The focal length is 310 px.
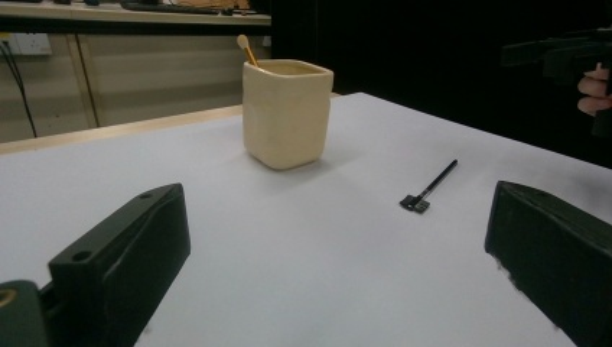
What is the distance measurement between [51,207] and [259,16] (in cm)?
173.0

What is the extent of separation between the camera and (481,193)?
0.368m

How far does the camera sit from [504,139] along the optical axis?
54.2cm

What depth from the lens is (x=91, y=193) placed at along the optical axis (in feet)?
0.966

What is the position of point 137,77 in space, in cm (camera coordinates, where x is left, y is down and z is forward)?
(76.4, -43.8, 141.1)

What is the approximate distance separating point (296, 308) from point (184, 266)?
0.088 meters

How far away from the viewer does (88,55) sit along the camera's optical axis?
4.074ft

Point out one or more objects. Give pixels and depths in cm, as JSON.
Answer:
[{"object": "brush", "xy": [432, 187], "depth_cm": 36.2}, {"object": "cup", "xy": [286, 110], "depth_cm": 32.4}]

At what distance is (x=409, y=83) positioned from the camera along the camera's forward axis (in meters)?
1.101

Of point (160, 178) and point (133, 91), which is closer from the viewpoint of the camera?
point (160, 178)

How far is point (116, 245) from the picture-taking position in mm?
65

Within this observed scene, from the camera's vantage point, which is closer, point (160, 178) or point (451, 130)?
point (160, 178)

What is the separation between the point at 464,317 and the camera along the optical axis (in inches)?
8.35

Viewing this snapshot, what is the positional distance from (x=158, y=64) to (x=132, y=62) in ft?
0.374

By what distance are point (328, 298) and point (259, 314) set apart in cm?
4.8

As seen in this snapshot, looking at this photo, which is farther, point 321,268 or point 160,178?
point 160,178

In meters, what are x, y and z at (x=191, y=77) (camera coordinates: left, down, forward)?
(0.588, -0.493, 1.595)

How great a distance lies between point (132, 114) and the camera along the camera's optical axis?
1455 millimetres
